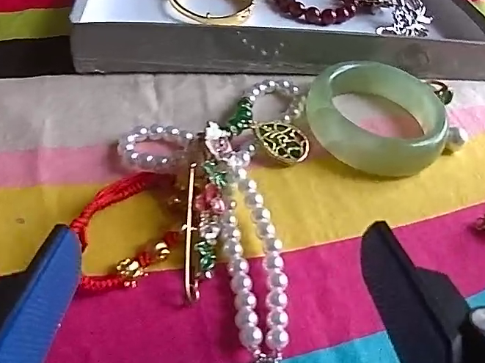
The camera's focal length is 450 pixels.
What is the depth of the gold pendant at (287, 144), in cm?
21.4
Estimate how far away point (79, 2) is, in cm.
26.2
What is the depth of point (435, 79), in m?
0.283
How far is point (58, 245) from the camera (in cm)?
9.9
